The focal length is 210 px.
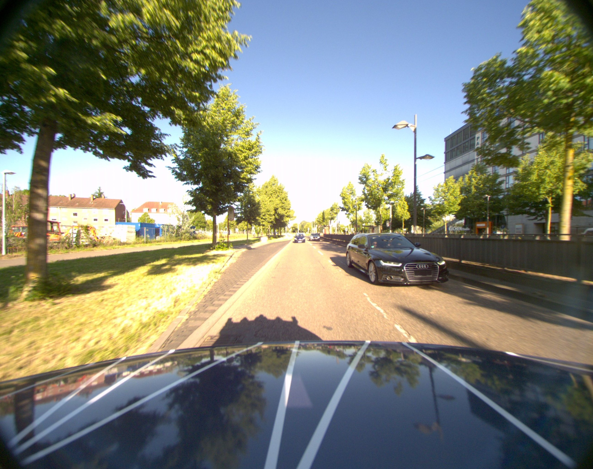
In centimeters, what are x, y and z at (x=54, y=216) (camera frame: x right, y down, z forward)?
(-7533, -632, 6441)

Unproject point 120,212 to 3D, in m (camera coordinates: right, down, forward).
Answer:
(-61.62, -8.50, 72.46)

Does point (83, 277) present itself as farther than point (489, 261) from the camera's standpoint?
Yes

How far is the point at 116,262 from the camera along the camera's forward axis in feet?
33.2

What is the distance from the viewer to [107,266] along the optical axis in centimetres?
903

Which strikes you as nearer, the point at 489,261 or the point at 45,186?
the point at 45,186

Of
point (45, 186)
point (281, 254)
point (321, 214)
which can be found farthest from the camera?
point (321, 214)

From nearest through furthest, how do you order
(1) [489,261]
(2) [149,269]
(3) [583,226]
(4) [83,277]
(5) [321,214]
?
(1) [489,261] → (4) [83,277] → (2) [149,269] → (3) [583,226] → (5) [321,214]

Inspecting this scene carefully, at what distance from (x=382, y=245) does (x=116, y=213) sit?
291 ft

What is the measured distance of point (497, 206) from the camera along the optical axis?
104ft

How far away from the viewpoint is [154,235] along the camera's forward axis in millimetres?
26547

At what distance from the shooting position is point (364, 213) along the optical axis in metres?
55.2

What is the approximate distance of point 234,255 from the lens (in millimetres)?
13467

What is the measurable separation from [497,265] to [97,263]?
15.1 m

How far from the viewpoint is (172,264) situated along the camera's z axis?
32.5ft

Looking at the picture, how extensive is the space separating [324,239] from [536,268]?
34729 millimetres

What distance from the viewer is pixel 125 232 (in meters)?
22.3

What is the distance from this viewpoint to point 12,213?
46.0m

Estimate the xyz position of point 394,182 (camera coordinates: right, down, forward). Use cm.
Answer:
(625, -349, 1349)

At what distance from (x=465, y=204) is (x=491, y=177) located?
526cm

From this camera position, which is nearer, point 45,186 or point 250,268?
point 45,186

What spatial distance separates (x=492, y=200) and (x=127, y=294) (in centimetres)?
4278

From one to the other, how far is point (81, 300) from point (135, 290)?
1074mm
